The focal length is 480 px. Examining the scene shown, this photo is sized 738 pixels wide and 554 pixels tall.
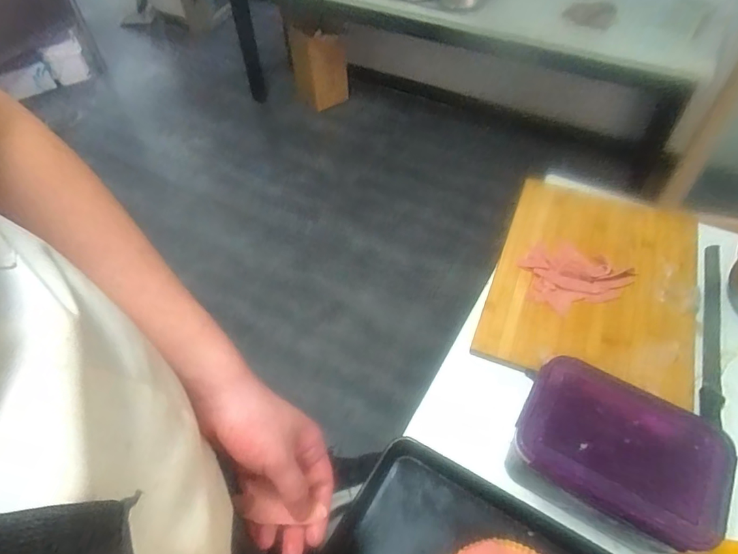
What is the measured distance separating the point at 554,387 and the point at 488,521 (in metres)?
0.177

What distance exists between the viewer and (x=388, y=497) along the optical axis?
1.917 ft

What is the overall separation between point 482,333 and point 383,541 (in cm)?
31.7

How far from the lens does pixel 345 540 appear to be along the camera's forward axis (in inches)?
22.23

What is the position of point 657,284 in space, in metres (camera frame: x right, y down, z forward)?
(0.467, 0.014, 0.771)

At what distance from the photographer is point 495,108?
2.547 meters

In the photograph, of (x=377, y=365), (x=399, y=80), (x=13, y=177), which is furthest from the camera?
(x=399, y=80)

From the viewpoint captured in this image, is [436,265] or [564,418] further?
[436,265]

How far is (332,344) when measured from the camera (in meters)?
1.739

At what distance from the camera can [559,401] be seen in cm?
54.7

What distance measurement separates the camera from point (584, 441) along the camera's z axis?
51.7 centimetres

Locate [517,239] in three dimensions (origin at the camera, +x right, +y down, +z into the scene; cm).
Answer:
(25.4, -6.4, 81.6)

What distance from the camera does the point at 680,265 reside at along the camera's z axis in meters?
0.777

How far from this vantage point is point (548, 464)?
50.6 centimetres

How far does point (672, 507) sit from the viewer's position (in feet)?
1.542

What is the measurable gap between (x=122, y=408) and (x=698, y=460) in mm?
555

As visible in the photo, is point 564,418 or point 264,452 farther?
point 564,418

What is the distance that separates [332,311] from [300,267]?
0.264 metres

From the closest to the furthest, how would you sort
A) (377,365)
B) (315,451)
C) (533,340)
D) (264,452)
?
(264,452) < (315,451) < (533,340) < (377,365)

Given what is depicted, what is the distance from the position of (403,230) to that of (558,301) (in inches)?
53.37

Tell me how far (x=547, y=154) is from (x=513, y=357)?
172.8 centimetres

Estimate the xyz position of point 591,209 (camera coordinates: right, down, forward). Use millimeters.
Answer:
(392, -117, 841)

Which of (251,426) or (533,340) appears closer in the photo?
(251,426)
